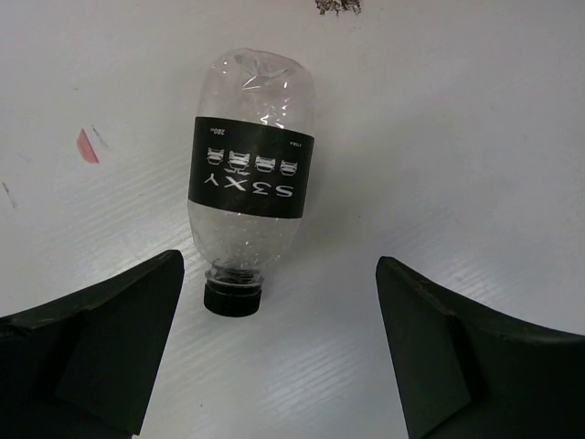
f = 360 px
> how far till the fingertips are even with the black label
1.7 inches.
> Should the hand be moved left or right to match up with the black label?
Left.
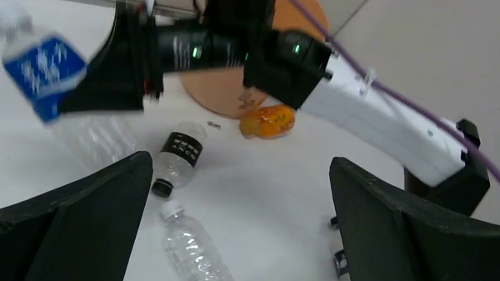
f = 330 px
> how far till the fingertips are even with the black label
9.0 inches.
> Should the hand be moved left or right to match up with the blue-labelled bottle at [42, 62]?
Left.
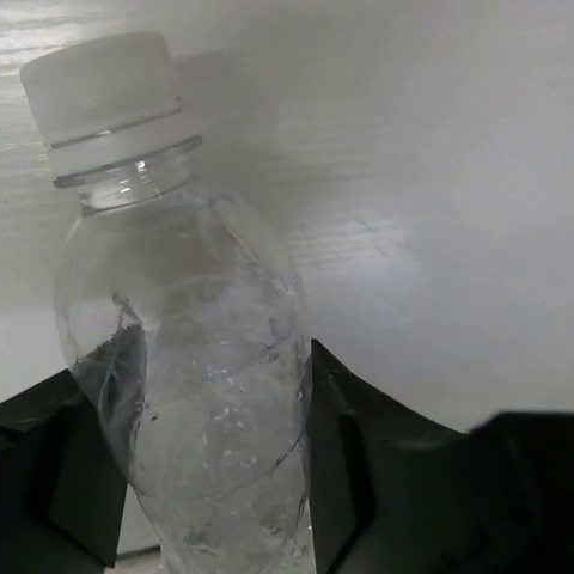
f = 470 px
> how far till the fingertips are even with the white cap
1.9 inches.
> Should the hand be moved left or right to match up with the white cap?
Left.
